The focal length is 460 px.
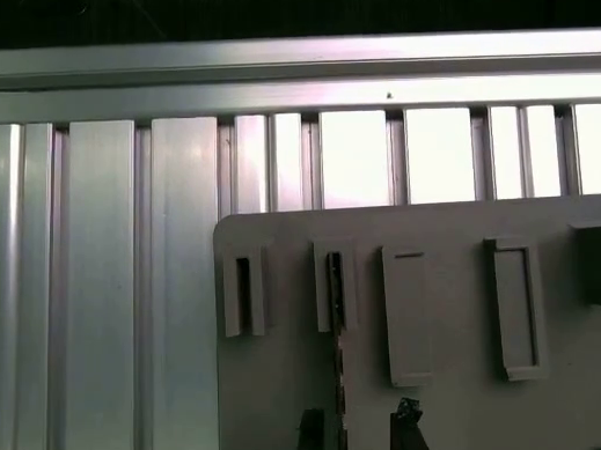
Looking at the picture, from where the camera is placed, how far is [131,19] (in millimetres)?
979

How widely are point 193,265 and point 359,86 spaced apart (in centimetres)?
11.1

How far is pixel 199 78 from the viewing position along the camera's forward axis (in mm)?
211

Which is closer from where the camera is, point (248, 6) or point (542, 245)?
point (542, 245)

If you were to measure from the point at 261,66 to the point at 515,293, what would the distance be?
150 mm

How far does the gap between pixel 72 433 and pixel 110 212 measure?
0.328 ft

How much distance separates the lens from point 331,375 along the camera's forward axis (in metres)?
0.20

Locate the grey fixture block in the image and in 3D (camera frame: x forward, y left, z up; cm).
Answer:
(585,392), at (20.0, -12.5, -7.4)

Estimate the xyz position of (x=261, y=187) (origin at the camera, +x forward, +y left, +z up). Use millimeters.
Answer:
(209, 18, 17)

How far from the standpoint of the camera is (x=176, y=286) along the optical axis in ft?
0.68

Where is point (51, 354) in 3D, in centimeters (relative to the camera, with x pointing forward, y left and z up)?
(20.7, 11.1, -5.8)

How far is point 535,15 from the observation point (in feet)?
3.17

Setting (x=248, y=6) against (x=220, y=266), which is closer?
(x=220, y=266)

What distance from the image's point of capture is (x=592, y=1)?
96.8cm

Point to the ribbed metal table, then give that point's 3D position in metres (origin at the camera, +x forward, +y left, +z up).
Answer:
(77, 277), at (0.208, 0.101, -0.023)

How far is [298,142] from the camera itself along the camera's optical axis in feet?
0.69

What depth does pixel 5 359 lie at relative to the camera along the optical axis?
0.678 feet

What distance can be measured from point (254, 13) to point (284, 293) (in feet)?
3.01
